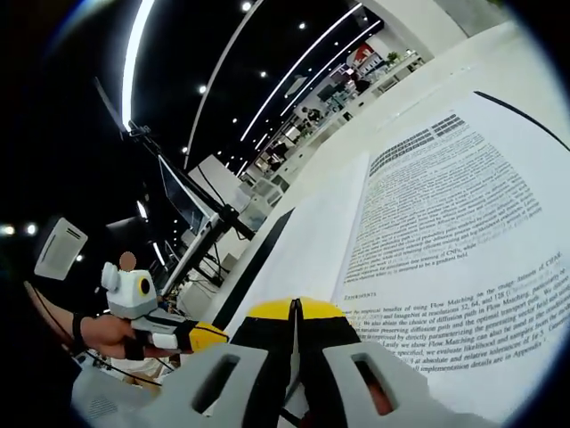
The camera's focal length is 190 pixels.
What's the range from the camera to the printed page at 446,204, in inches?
Its depth is about 3.4 in.

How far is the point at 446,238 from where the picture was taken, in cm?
Close to 7.3 cm.

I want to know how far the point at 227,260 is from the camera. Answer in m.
Around 1.806 m.

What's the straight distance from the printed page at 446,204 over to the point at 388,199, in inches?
I get 2.4 in.

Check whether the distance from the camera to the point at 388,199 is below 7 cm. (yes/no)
No

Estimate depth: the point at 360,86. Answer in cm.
316.0 cm from the camera.

